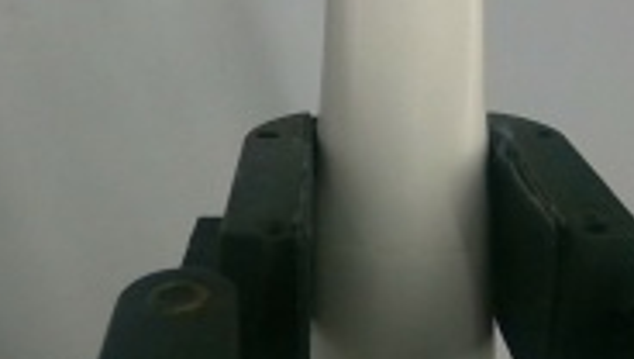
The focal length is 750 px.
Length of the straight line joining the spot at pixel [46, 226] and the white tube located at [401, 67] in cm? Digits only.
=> 11.3
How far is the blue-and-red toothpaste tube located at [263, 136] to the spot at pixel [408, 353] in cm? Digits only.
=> not visible
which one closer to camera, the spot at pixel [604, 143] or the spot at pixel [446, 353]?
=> spot at pixel [446, 353]
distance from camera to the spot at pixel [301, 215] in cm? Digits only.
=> 8.1
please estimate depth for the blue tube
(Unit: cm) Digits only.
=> blue tube not found
